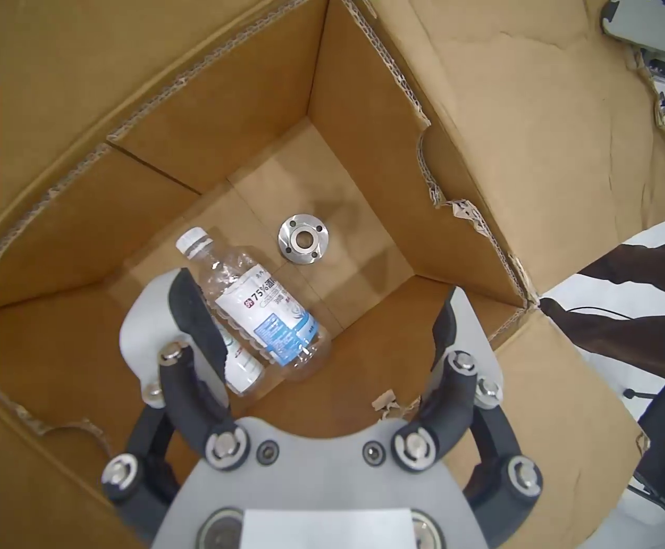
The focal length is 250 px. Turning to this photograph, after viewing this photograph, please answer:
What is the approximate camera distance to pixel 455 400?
0.072m

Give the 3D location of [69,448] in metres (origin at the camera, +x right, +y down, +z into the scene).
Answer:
(-0.176, 0.117, 0.142)

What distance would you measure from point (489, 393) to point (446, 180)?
0.134 metres

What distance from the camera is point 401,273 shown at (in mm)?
317

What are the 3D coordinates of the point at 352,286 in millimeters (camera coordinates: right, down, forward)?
(25, 15, 308)

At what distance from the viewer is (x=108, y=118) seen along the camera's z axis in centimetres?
10.9

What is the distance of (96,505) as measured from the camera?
0.442 feet

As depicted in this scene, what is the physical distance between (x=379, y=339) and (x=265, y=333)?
10.9cm

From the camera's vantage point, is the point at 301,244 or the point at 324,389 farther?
the point at 301,244

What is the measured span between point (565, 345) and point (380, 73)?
0.207 meters

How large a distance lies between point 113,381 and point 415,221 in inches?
12.04

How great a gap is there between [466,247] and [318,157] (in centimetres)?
18.4

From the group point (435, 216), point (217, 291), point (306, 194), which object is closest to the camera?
point (435, 216)

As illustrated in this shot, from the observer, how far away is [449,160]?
15.2 centimetres

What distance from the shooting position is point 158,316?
0.262 feet

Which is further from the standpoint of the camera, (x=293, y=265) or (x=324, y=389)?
(x=293, y=265)

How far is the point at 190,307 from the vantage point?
0.306 ft

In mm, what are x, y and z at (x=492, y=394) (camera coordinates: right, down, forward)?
(51, 38, 79)

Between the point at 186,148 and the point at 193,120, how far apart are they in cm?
2.7

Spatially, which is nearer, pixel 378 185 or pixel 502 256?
pixel 502 256

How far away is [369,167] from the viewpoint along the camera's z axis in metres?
0.235

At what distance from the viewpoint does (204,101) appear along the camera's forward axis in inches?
5.61

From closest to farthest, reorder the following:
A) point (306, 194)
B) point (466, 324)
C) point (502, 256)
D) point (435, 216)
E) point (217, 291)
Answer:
point (466, 324) → point (502, 256) → point (435, 216) → point (217, 291) → point (306, 194)
